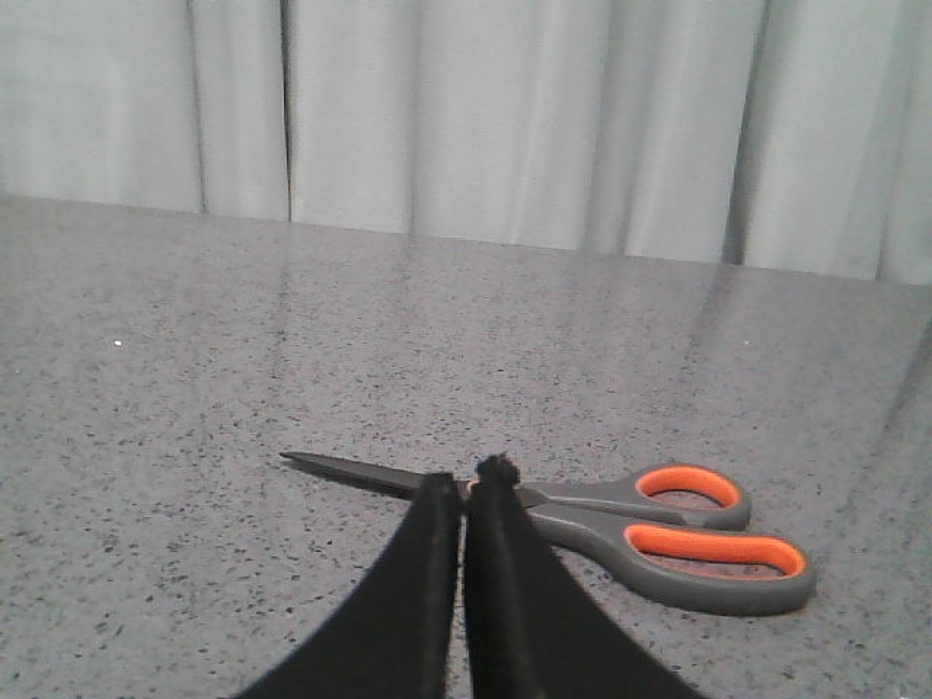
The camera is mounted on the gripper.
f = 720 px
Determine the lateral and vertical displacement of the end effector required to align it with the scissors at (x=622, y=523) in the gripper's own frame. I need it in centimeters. 5.9 centimeters right, 9.1 centimeters down
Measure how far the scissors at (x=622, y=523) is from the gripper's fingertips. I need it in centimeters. 16.5 centimeters
